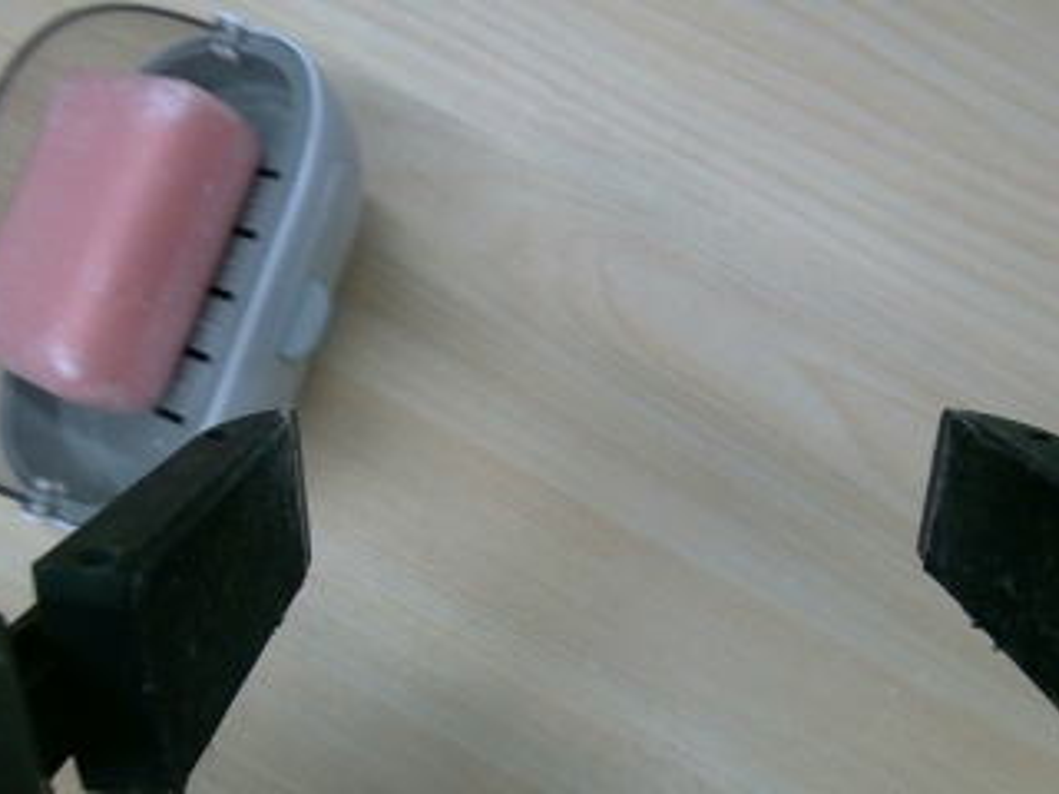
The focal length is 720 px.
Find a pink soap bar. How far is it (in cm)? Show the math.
Pixel: (117, 226)
Endpoints: (49, 388), (177, 80)
Size in the image = sqrt((177 - 49)^2 + (388 - 80)^2) = 334 px
Physical size: about 7.6 cm
Distance from the camera = focal length * physical size / size in the image = 720 * 7.6 / 334 = 16.4 cm
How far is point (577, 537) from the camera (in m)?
0.220
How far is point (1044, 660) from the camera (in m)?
0.078
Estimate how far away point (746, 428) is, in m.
0.223
